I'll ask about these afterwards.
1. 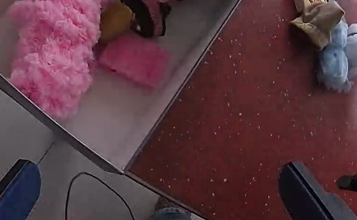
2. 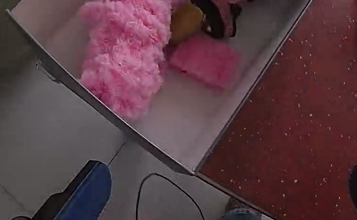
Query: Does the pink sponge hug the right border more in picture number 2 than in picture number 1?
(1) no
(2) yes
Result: (2)
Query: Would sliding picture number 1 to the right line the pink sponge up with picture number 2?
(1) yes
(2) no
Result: (1)
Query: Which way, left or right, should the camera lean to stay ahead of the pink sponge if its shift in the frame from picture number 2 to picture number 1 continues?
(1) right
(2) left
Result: (2)
